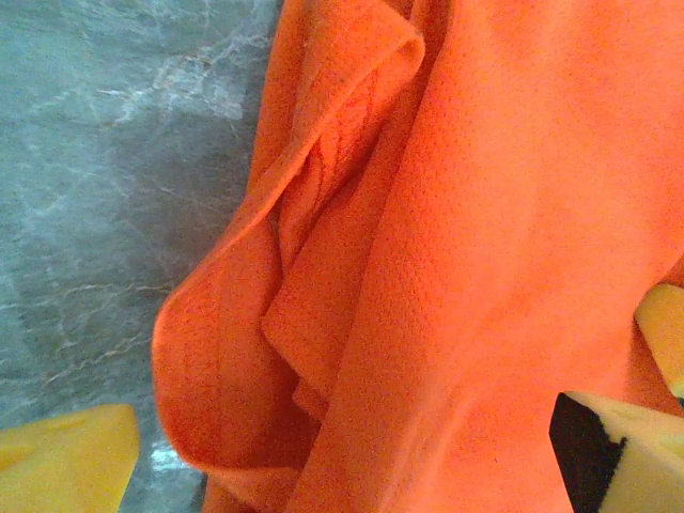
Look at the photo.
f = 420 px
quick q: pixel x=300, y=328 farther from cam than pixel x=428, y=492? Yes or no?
no

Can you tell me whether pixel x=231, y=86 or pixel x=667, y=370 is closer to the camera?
Pixel x=231, y=86 is closer.

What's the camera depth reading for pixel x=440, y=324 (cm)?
Close to 9.1 cm.

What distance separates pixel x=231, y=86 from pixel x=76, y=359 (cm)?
They're about 8.0 cm apart.

